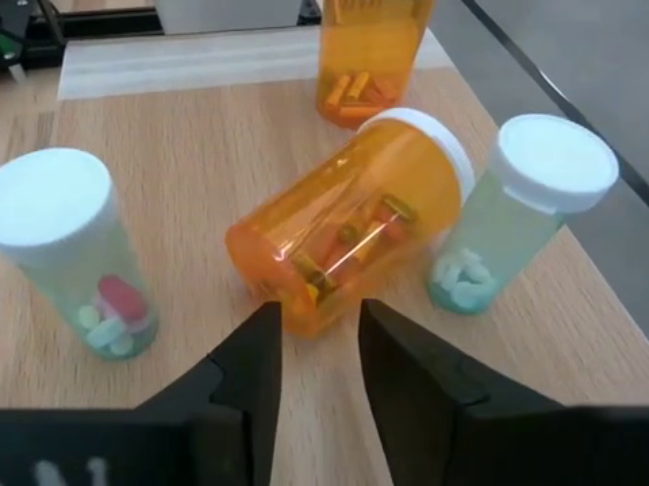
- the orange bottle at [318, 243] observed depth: 12 centimetres
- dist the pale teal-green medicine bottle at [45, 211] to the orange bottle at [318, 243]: 7 centimetres
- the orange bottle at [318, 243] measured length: 8 centimetres
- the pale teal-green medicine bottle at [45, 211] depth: 8 centimetres
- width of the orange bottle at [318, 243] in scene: 4 centimetres
